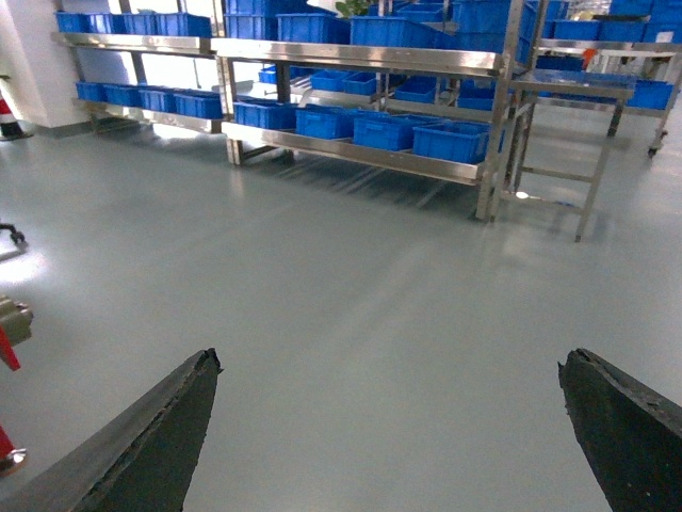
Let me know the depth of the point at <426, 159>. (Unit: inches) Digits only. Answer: 93.6
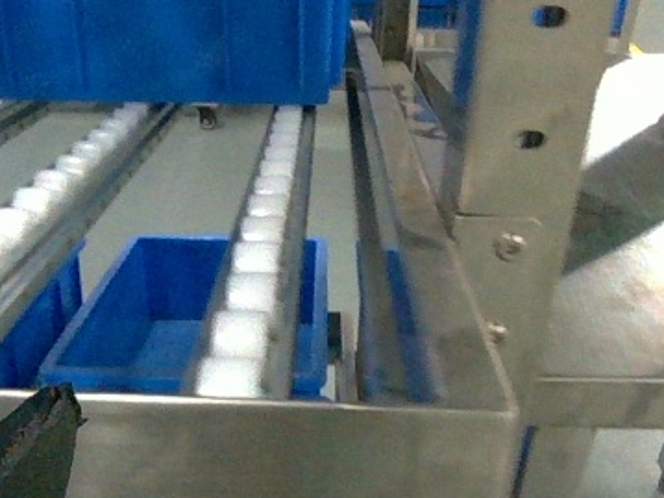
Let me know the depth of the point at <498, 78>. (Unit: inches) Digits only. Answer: 11.3
